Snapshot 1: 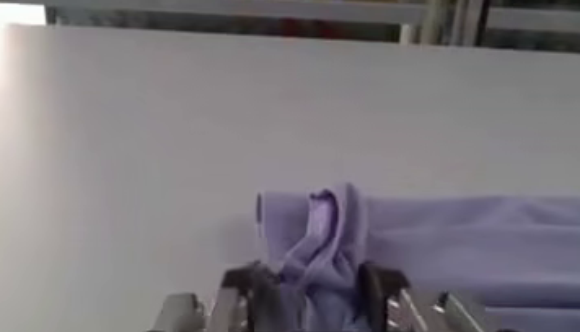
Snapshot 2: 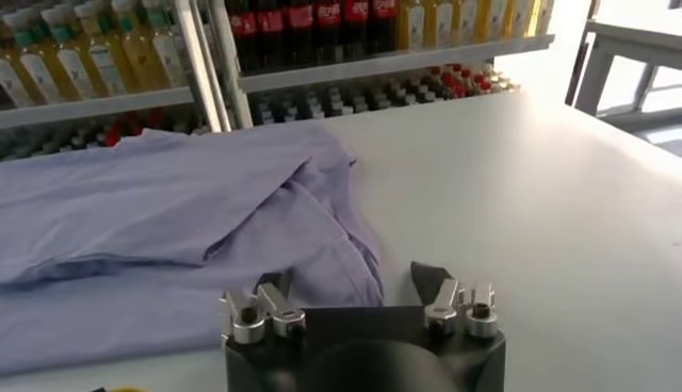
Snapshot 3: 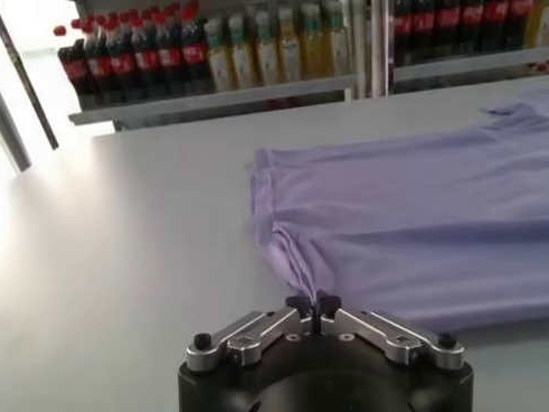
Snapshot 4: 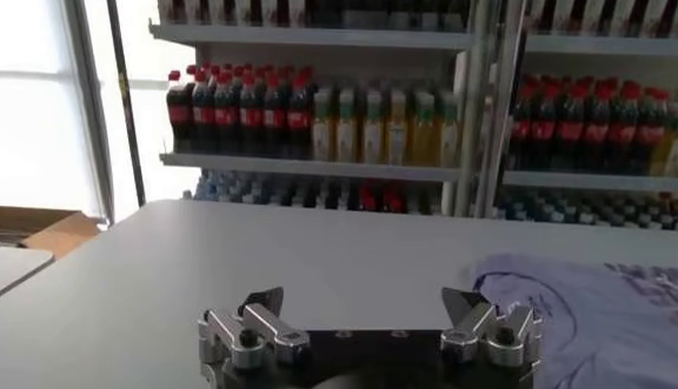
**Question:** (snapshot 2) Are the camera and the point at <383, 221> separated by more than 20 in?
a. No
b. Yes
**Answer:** a

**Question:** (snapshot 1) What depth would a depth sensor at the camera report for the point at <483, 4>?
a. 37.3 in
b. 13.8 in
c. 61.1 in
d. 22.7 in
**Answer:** a

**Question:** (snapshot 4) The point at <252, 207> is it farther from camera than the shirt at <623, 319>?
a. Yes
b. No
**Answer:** a

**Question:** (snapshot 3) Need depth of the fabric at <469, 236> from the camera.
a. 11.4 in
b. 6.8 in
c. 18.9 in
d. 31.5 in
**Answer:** a

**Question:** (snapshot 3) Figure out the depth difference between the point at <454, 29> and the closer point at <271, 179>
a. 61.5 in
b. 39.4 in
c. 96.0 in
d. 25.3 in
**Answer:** d

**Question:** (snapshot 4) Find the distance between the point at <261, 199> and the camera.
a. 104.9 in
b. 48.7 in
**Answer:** b

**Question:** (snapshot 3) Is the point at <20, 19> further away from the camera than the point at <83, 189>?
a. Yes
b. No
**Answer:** a

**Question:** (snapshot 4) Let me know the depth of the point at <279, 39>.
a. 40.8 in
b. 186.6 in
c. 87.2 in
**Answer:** a

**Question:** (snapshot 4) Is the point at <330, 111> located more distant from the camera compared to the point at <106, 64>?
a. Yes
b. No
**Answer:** b

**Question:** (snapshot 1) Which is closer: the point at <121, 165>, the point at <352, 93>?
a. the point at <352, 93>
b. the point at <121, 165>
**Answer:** b

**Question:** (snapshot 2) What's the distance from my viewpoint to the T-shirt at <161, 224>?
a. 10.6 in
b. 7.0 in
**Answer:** a

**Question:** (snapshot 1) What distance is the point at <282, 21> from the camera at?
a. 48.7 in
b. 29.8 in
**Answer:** a

